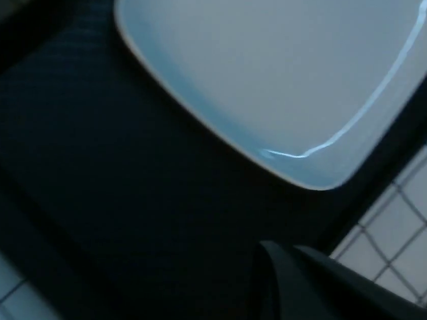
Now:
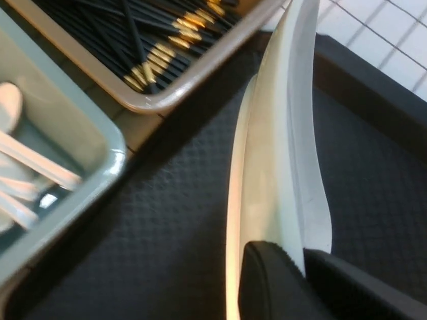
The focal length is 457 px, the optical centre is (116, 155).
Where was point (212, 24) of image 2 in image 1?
out of view
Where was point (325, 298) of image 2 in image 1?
on the gripper
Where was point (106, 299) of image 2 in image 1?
[57, 94]
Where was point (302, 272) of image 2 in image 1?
on the gripper
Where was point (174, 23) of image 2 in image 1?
out of view
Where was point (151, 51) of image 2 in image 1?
out of view
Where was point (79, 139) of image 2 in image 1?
out of view
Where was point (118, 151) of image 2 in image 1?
out of view
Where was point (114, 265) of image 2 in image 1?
[69, 57]
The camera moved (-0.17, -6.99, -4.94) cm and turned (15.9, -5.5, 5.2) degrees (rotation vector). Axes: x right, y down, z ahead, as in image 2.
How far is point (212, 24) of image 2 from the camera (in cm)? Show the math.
Match in image 1: out of view, so can't triangulate
Depth by eye ≈ 47.5 cm
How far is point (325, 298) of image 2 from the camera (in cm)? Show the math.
Match in image 1: it moves with the camera, so can't triangulate
Depth by eye ≈ 9.1 cm
